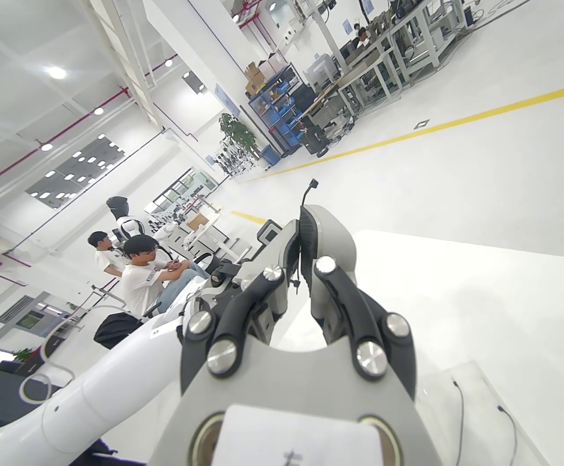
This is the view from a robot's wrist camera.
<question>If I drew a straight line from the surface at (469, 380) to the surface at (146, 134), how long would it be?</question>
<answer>The segment joining the surface at (469, 380) and the surface at (146, 134) has a length of 7.85 m.</answer>
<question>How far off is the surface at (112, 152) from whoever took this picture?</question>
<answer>In camera coordinates, the surface at (112, 152) has a depth of 5.43 m.</answer>
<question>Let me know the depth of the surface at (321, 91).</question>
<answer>The surface at (321, 91) lies at roughly 3.78 m from the camera.</answer>
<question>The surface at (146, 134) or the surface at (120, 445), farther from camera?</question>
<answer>Of the surface at (146, 134) and the surface at (120, 445), the one sitting further away is the surface at (146, 134).</answer>
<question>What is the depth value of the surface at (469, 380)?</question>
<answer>Looking through the camera, the surface at (469, 380) is about 0.25 m away.</answer>
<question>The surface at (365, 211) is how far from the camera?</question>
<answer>The range from the camera to the surface at (365, 211) is 1.76 m.</answer>
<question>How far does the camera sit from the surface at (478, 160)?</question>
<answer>The surface at (478, 160) has a depth from the camera of 1.34 m.</answer>
